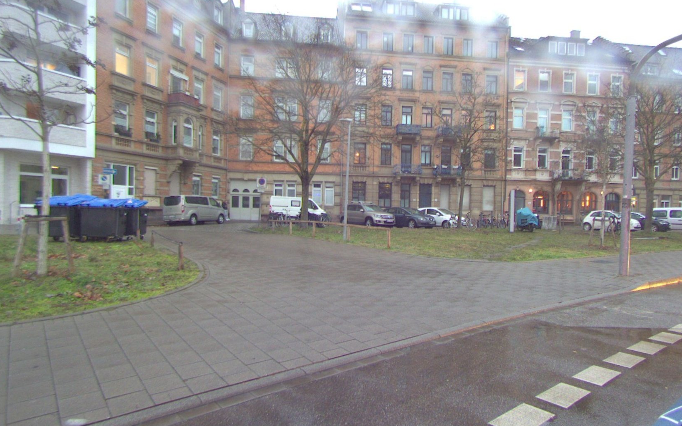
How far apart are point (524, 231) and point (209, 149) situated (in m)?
25.1

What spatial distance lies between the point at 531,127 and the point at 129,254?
128 feet

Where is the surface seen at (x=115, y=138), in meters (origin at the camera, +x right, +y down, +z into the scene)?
(-14.30, -4.55, 26.14)

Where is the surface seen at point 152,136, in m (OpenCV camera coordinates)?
(-13.39, -5.26, 29.30)

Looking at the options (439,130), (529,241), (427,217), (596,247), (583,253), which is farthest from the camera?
(439,130)

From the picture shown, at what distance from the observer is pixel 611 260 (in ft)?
40.2

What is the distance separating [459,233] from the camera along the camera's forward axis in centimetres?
2182

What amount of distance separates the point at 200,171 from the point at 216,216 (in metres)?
6.24

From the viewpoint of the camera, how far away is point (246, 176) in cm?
3713

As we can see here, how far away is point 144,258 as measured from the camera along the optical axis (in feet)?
34.1

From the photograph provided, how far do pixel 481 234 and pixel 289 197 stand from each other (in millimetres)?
17130

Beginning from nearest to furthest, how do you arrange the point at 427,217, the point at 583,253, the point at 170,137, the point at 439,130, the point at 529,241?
the point at 583,253 → the point at 529,241 → the point at 427,217 → the point at 170,137 → the point at 439,130

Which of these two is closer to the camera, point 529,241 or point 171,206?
point 529,241

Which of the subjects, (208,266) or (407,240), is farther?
(407,240)

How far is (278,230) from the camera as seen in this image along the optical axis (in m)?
21.9

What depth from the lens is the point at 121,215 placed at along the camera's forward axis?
14340 millimetres

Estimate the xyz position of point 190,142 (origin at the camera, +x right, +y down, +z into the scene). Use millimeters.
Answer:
(-11358, -5163, 31175)

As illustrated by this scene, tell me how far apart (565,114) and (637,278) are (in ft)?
119

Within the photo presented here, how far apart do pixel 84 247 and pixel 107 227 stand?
6.98 ft

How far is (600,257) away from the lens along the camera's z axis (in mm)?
12873

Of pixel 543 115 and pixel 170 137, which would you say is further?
pixel 543 115

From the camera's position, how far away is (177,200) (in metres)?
26.8

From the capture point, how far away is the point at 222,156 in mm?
36046
